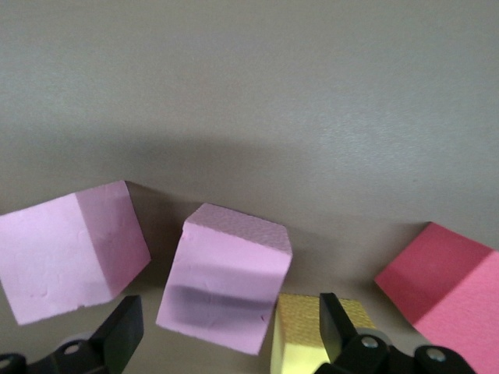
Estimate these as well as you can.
Input: If the arms must not cross, with one working from the image's left and the other from its right, which object goes to the left arm, the red block at (x=444, y=281) or the pink block at (x=225, y=287)?
Output: the pink block
Input: If you average the pixel positions of the red block at (x=444, y=281) and the yellow block at (x=313, y=335), is the result to the left or right of the yellow block at (x=313, y=335)?
Output: right
Input: To make the yellow block at (x=313, y=335)'s bounding box enclose the pink block at (x=225, y=287) as well, do you extend it on the left or right side?
Output: left
